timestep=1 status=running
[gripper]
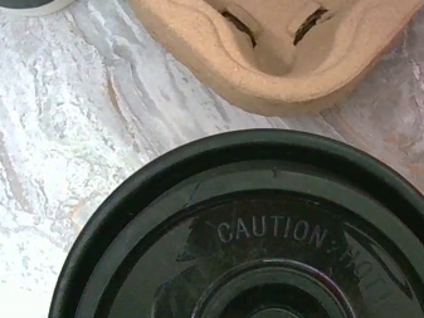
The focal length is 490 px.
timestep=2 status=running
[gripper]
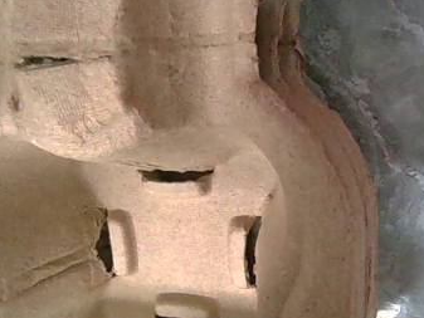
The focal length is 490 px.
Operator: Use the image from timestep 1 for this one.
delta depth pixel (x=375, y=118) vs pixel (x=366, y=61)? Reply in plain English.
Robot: Looks like 6.0 centimetres.
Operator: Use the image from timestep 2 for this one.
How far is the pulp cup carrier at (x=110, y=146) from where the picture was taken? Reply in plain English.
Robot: The pulp cup carrier at (x=110, y=146) sits about 10.2 centimetres away.
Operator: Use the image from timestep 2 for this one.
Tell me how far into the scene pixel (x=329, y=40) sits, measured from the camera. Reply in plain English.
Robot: 13.9 centimetres or so.
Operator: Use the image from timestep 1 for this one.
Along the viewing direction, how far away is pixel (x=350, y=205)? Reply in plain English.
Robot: 8.6 centimetres from the camera.
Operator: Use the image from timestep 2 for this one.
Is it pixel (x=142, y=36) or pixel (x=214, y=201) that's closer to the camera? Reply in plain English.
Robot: The nearer one is pixel (x=142, y=36).
